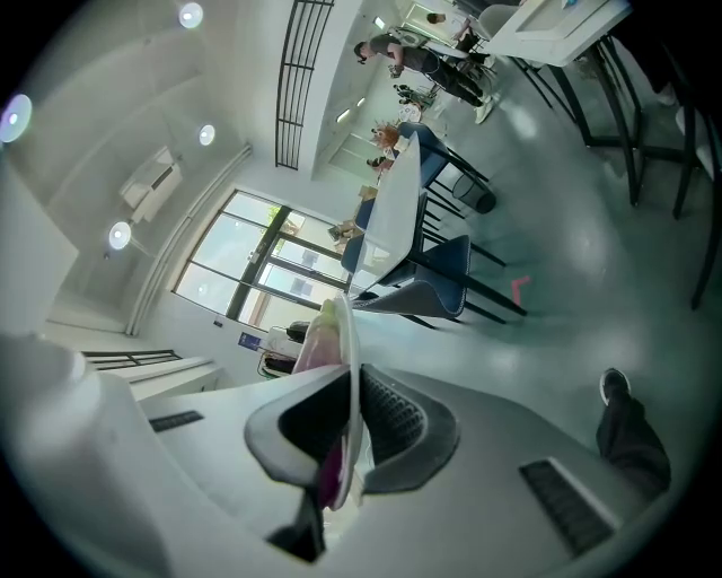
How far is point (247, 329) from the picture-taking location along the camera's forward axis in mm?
3268

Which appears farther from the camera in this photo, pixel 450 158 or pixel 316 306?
pixel 316 306

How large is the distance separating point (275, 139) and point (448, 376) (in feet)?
19.510

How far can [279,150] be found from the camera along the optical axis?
12.658 feet

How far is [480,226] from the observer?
1.113 m

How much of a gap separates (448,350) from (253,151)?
21.347 feet

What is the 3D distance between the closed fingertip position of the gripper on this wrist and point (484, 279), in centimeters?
119.6

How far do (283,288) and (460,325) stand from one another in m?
3.856

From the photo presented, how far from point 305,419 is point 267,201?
5.414m

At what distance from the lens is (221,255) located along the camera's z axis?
11.614 feet

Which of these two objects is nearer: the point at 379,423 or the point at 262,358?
the point at 379,423

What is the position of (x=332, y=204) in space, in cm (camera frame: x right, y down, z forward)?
(-77.6, -222.5, 440.4)

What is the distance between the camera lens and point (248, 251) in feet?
12.418

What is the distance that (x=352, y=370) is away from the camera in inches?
3.94

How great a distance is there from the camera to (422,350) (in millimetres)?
1300

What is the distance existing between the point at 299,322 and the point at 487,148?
4.205 m

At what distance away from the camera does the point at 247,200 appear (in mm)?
3990

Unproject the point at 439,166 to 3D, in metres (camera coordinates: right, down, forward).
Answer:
(0.589, -0.892, 1.057)

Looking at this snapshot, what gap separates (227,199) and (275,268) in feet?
8.595

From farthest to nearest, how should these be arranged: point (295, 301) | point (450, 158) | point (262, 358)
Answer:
point (295, 301) > point (262, 358) > point (450, 158)

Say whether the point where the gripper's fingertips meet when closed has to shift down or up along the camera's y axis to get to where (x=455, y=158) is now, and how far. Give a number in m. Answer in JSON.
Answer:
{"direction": "up", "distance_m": 0.956}

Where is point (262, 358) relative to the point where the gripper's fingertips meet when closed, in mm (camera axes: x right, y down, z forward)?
(-1979, 1418, 2921)

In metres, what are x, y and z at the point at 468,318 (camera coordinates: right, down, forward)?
(0.715, 0.219, 1.008)

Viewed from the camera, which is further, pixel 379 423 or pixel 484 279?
pixel 484 279

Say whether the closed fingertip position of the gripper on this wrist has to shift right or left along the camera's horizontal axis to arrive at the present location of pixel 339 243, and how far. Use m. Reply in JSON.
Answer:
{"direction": "left", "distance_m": 0.555}

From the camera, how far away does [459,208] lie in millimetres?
1377

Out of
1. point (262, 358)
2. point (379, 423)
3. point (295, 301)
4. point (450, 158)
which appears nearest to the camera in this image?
point (379, 423)
